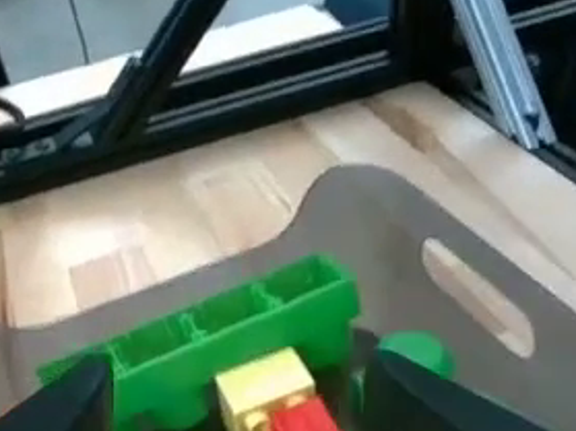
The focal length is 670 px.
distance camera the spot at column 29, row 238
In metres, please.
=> 0.378 m.
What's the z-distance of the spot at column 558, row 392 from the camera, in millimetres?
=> 204 mm.
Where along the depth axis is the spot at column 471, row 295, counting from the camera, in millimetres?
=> 246 mm.
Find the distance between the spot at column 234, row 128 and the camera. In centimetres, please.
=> 45.2 cm.
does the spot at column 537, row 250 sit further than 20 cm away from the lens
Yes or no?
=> Yes.
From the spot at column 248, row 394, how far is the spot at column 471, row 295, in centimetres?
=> 8.6 cm.
